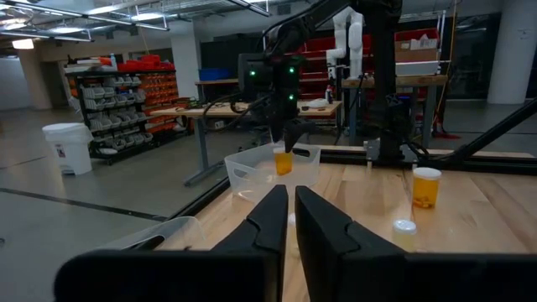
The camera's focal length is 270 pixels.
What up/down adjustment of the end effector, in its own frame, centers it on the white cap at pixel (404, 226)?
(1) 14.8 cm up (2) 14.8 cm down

(2) 14.8 cm down

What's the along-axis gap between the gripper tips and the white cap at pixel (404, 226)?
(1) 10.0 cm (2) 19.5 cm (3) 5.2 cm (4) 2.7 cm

(2) 19.5 cm

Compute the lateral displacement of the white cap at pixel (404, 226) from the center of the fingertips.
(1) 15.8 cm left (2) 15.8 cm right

(2) 15.8 cm right

